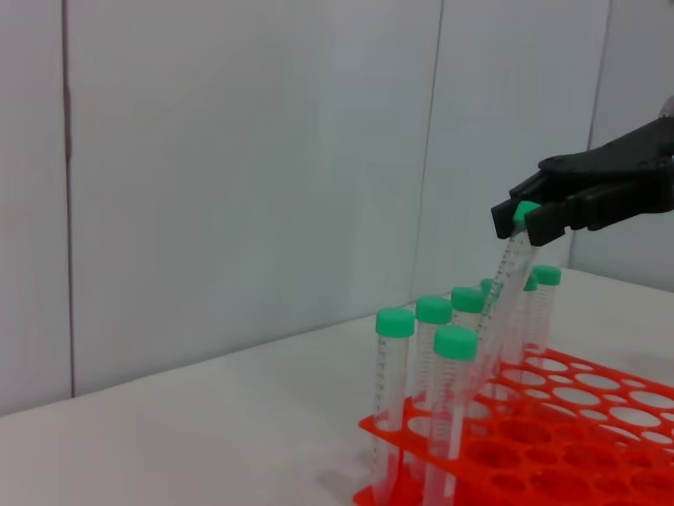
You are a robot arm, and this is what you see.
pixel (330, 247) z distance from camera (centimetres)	62.4
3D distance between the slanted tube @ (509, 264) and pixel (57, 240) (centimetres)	29.8
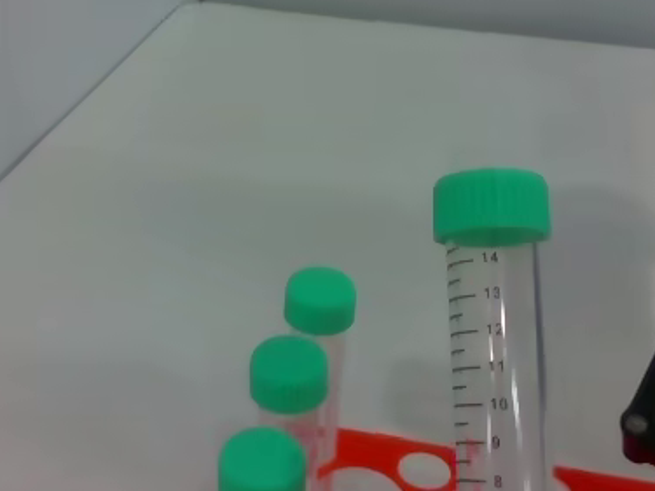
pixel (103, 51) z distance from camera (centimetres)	66.0
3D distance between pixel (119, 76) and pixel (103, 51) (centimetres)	2.4
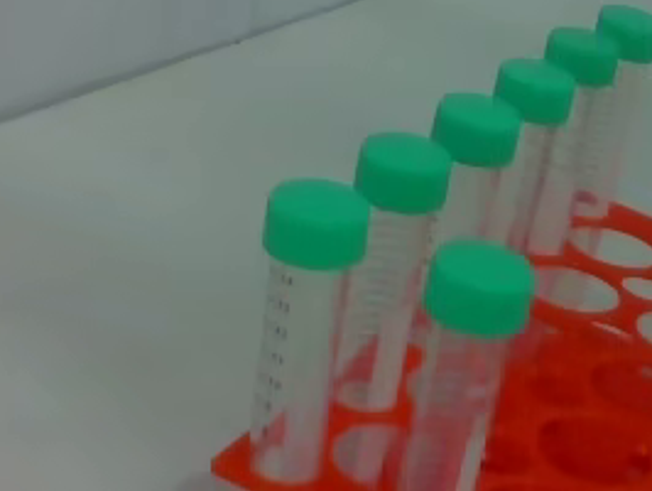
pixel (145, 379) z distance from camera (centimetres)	44.2
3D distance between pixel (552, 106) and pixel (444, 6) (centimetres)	40.5
